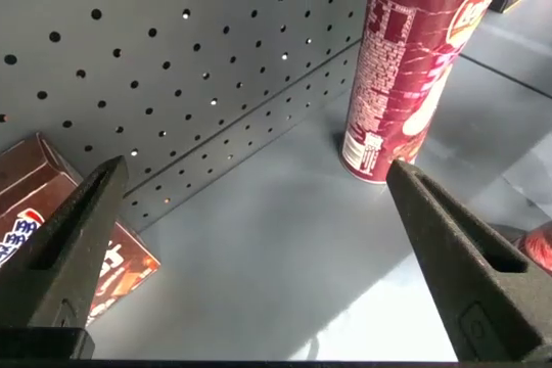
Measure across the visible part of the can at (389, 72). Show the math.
Actual size ≈ 5.9 cm
Edge pixels: (359, 58), (439, 96)
Apparent size = √((439 − 359)² + (96 − 58)²) = 89 px
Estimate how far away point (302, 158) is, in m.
0.331
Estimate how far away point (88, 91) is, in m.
0.204
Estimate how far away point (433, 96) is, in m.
0.220
